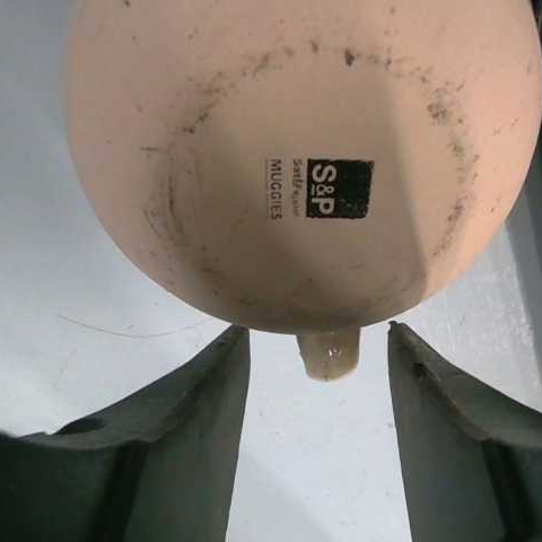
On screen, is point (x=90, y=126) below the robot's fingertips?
no
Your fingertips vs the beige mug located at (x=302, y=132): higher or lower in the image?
lower
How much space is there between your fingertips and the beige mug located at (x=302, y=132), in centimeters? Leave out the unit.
8.6
